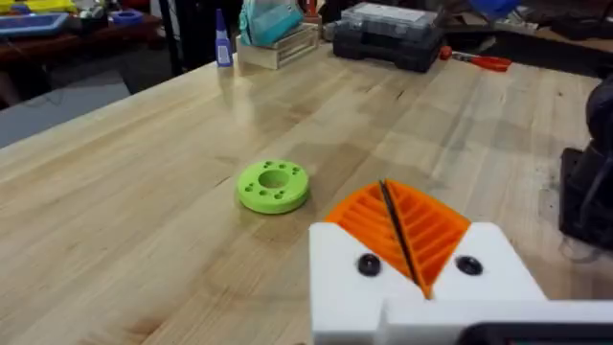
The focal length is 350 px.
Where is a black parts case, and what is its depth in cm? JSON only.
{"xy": [393, 34], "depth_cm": 78.3}
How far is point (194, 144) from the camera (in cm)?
52.5
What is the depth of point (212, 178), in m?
0.460
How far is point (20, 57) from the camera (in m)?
1.156
